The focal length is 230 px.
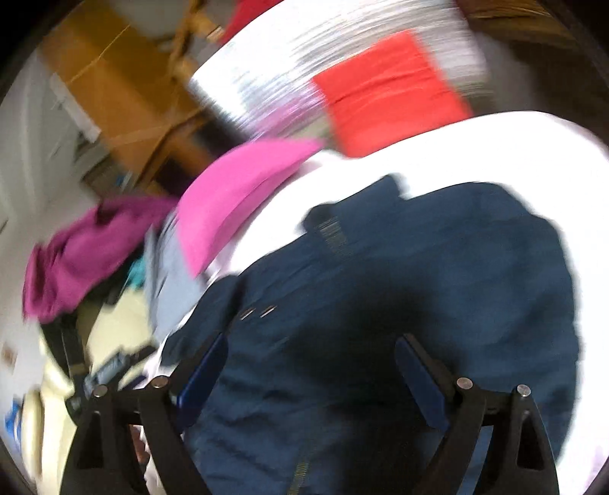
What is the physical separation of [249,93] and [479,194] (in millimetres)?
880

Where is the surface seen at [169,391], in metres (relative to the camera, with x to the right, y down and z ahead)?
(-0.049, 0.044, 0.063)

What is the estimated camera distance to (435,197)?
249 mm

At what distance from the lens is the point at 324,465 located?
6.00 inches

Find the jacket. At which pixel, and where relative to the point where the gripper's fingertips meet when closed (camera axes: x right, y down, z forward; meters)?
(437,286), offset (0.124, -0.018, 0.072)

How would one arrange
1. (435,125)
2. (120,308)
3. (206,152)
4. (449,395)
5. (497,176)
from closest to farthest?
(449,395), (497,176), (435,125), (120,308), (206,152)

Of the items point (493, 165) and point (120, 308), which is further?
point (120, 308)

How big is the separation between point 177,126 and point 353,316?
0.930 metres

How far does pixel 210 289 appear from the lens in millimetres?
408

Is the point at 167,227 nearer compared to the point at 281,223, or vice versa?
the point at 281,223

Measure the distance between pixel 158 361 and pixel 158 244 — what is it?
1.268ft

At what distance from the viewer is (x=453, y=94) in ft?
1.372

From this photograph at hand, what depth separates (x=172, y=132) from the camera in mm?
672

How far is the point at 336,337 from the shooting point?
0.806ft

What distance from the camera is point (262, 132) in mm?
838

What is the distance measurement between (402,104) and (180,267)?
793 millimetres

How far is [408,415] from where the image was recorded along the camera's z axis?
15.0cm

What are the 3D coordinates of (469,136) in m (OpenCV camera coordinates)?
(0.329, -0.267, 0.336)
